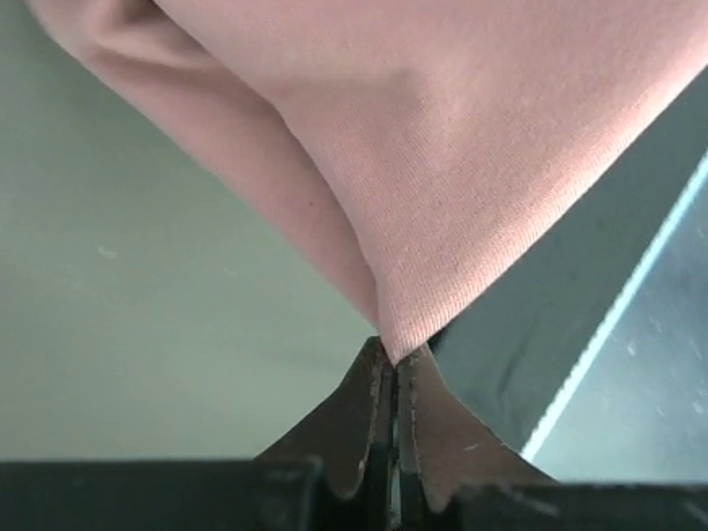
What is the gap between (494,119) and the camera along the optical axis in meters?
0.143

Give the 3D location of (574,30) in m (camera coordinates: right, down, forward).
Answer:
(0.052, -0.055, 0.146)

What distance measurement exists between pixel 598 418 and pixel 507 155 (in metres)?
0.374

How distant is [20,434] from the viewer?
280mm

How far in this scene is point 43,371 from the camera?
27.2cm

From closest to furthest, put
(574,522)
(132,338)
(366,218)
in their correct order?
(574,522), (366,218), (132,338)

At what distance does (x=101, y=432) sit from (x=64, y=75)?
159 mm

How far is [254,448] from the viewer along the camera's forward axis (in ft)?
1.110

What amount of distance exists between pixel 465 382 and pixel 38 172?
25.4 centimetres

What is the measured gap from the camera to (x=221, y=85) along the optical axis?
204mm

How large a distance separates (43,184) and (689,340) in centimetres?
43.3

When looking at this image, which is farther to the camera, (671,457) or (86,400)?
(671,457)

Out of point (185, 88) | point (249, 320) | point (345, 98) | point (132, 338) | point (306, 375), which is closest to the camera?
point (345, 98)

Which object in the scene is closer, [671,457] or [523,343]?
[523,343]

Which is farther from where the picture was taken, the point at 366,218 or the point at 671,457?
the point at 671,457

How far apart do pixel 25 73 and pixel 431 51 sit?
0.149 metres

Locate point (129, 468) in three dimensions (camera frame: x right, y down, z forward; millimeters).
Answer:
(-12, 11, 35)

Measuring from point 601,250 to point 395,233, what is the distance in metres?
0.280

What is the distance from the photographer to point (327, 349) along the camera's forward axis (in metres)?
0.331

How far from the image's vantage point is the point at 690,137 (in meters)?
0.366

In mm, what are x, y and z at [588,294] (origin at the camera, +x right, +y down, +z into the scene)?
(147, 18, 389)

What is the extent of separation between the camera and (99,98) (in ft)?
0.776

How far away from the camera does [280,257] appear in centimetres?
29.6
